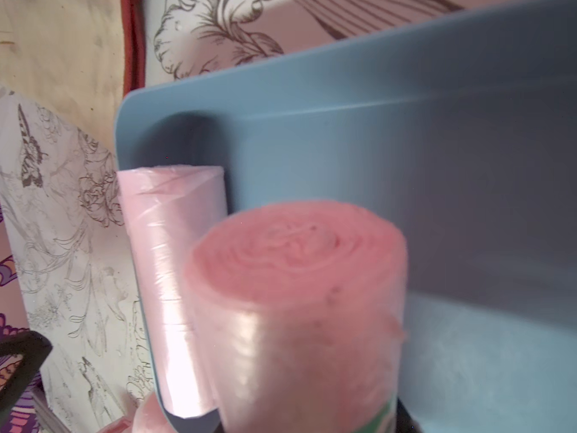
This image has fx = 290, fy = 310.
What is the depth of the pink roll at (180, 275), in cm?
14.8
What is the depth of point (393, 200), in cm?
12.3
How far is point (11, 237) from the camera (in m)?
0.400
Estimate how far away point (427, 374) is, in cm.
13.2
